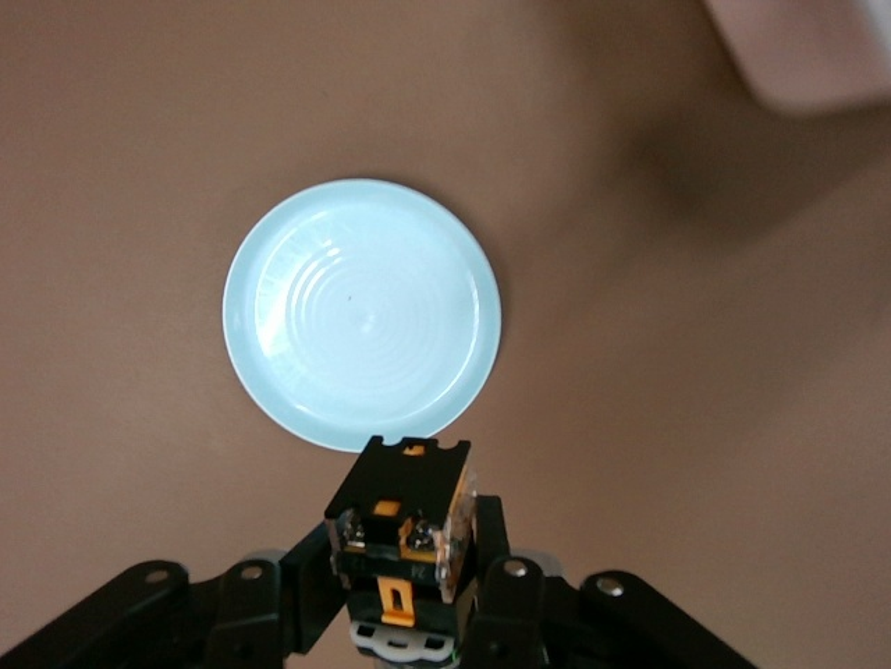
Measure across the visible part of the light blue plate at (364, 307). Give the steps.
Actual span ≈ 18.6 cm
Opposite edges: (226, 342), (495, 283)
Span in pixels = √((495 − 226)² + (342 − 283)²) = 275 px
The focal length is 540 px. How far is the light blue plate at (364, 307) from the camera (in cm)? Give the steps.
Distance from the camera = focal length × actual span / span in pixels = 540 × 18.6 / 275 = 36.5 cm
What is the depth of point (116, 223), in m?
0.357
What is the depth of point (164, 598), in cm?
10.4
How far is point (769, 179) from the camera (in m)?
0.371
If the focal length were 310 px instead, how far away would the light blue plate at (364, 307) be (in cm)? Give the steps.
Distance from the camera = focal length × actual span / span in pixels = 310 × 18.6 / 275 = 21.0 cm
